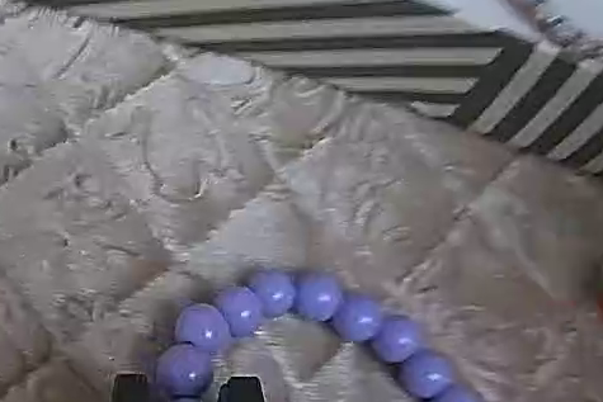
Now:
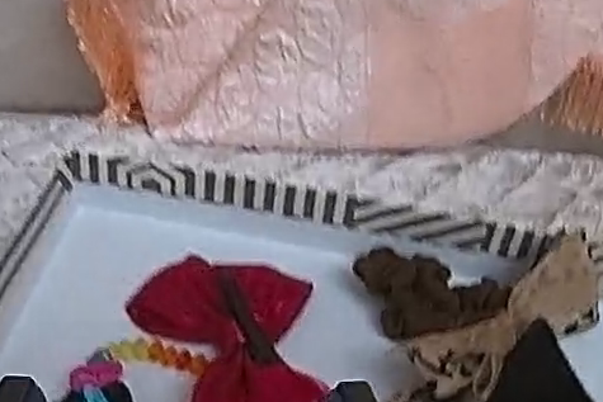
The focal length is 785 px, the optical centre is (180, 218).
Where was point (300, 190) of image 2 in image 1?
out of view
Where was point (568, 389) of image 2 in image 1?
out of view
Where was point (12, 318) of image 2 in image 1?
out of view
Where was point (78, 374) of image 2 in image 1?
out of view
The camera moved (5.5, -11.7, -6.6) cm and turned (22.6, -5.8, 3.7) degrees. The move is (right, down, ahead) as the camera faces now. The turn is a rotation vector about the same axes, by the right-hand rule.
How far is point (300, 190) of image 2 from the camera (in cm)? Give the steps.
Match in image 1: out of view, so can't triangulate
Depth ~ 38.7 cm
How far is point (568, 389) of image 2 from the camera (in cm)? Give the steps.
Match in image 1: out of view, so can't triangulate
Depth ~ 28.6 cm
